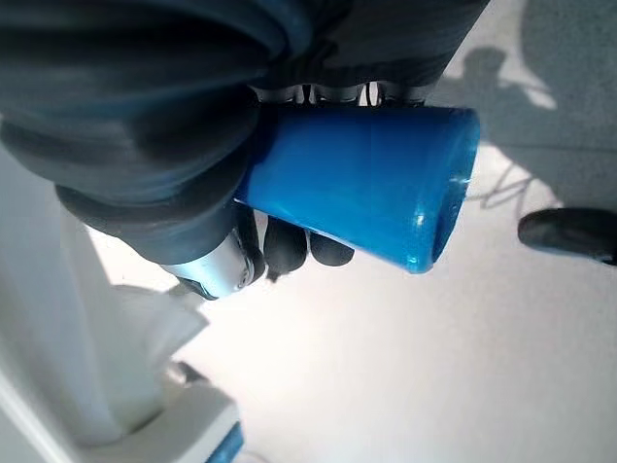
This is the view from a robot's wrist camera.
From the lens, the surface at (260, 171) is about 80 mm away.
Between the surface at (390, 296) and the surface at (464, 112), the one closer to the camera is the surface at (464, 112).
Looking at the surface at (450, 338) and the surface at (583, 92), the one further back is the surface at (450, 338).
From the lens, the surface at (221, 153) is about 61 mm away.
